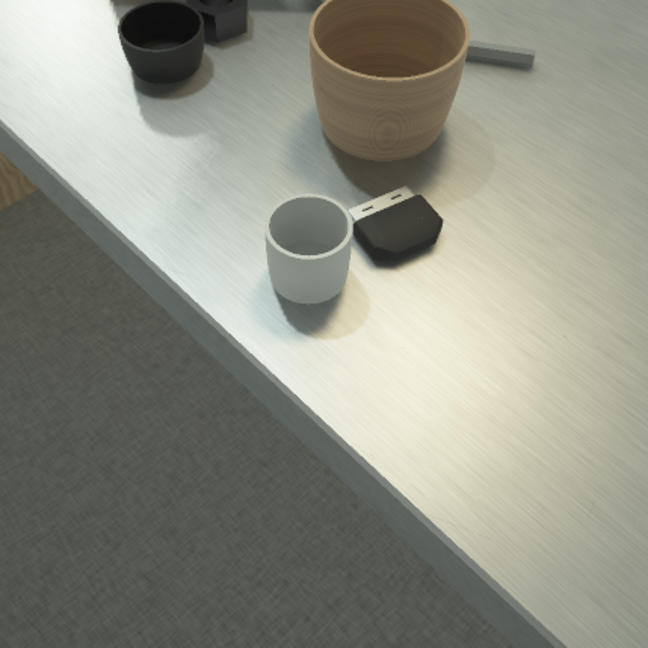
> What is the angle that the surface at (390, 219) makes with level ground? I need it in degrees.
Approximately 0 deg.
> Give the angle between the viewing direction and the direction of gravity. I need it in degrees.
Approximately 36 deg.
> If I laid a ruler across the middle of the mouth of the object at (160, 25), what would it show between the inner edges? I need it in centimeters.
Approximately 4.1 cm.
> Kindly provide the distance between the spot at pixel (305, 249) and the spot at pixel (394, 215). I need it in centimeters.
Approximately 4.2 cm.
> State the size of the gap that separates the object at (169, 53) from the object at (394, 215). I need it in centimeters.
Approximately 12.7 cm.
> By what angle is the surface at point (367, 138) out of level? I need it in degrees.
Approximately 81 deg.
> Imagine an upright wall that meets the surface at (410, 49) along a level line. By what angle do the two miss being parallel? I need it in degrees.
Approximately 8 deg.
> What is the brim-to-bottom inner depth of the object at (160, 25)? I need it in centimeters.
Approximately 2.1 cm.
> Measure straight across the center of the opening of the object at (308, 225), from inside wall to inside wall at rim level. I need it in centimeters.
Approximately 3.2 cm.
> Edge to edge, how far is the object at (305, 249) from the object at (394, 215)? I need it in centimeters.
Approximately 1.0 cm.
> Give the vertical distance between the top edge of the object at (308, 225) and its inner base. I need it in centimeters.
Approximately 2.7 cm.
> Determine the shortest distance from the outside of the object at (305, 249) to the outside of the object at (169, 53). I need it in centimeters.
Approximately 12.4 cm.
